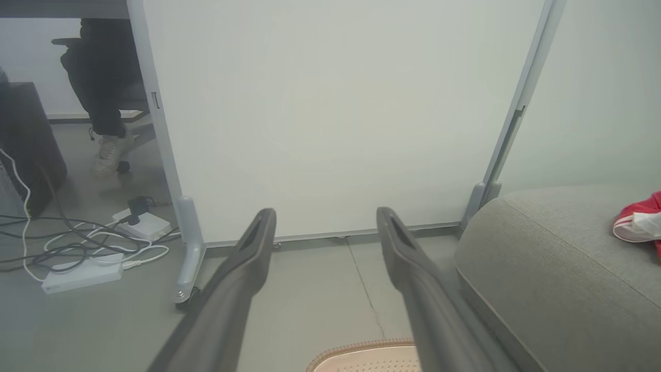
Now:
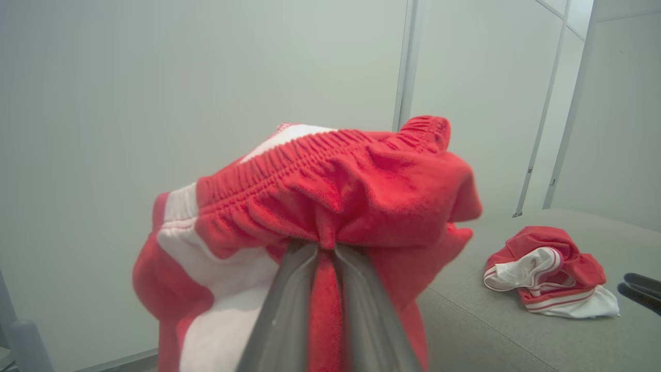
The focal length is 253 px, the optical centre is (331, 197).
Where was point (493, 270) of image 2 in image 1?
[629, 219]
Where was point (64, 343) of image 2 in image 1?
[211, 220]
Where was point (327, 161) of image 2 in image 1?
moved
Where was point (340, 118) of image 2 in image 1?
[467, 36]
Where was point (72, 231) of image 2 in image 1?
[222, 132]
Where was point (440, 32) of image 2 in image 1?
out of view
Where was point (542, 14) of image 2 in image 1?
out of view
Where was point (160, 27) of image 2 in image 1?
out of view
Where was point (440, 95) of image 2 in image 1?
[598, 13]
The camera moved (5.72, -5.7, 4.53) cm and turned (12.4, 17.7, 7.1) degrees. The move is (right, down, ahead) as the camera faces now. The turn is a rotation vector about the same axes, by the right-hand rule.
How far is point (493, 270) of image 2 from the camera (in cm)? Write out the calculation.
Match in image 1: (629, 219)
Lens distortion: too large to triangulate
Estimated depth ≈ 47.1 cm
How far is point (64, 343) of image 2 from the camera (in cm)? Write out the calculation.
Match in image 1: (211, 220)
Lens distortion: too large to triangulate
Estimated depth ≈ 50.5 cm
